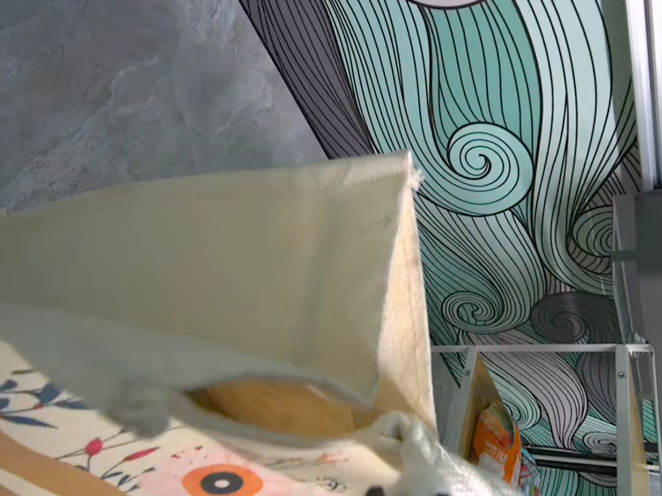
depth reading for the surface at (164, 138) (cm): 43.8
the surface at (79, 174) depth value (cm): 38.0
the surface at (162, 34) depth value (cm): 44.6
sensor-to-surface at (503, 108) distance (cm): 51.1
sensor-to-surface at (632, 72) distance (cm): 39.2
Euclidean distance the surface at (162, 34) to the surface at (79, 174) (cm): 14.9
